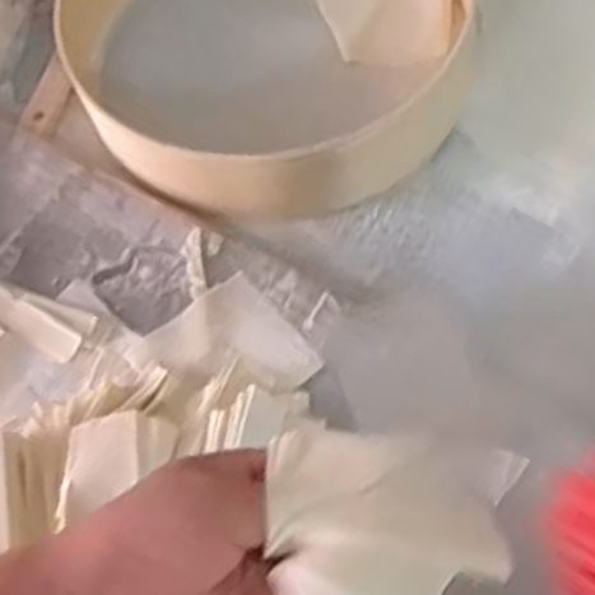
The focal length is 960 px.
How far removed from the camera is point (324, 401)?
588 millimetres

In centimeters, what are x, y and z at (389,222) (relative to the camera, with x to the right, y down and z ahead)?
(6.6, -5.3, 67.4)

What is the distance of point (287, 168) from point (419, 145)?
0.108 metres

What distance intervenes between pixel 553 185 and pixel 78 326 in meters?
0.339

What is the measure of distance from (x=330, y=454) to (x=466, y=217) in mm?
325

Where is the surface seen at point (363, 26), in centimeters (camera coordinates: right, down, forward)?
(5.2, -21.1, 74.2)

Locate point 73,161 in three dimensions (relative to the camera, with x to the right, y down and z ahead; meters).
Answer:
(-0.159, -0.099, 0.711)

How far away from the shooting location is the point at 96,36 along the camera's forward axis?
77.7cm

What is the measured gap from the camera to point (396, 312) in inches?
24.69

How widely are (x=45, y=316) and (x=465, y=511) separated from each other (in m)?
0.353

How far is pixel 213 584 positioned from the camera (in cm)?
37.1

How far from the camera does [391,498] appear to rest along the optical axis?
370 millimetres

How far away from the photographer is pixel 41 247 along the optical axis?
67.8 cm

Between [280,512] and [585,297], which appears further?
[585,297]

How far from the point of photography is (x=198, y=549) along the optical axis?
0.361 m

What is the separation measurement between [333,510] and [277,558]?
0.029 meters

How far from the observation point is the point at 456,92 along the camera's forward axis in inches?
26.12

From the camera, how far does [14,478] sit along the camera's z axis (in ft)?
1.821

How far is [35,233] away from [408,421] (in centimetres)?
29.2
